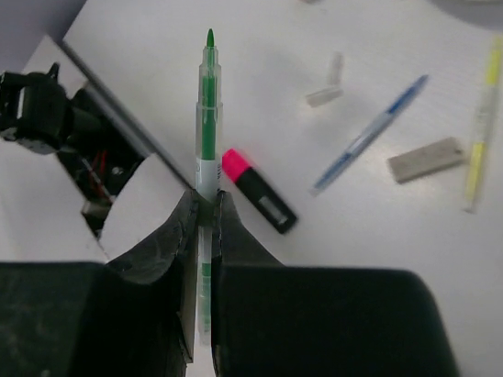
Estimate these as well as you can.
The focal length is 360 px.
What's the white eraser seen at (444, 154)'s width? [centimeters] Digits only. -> 2.2
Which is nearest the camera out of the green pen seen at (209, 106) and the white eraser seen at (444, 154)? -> green pen
